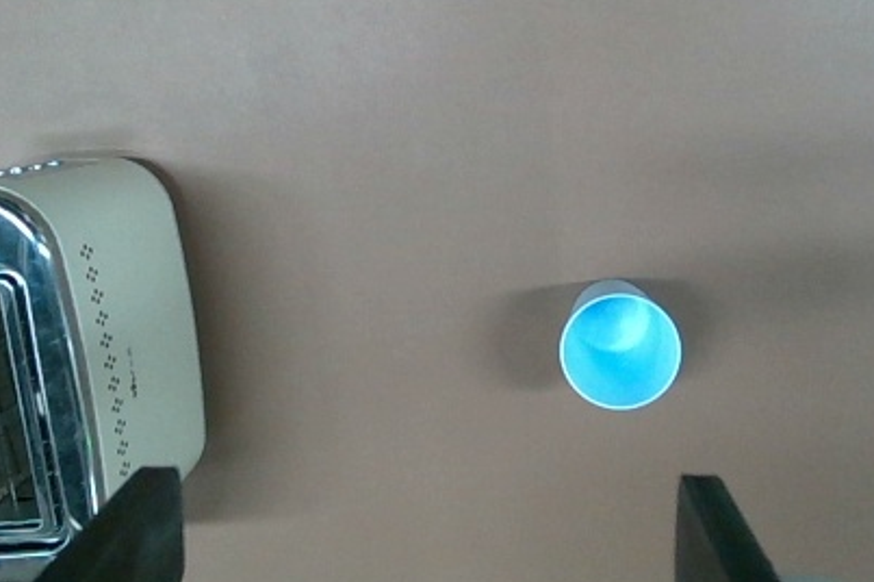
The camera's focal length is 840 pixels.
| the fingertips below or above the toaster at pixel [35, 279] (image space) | below |
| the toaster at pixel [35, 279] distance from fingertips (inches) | 14.3 |
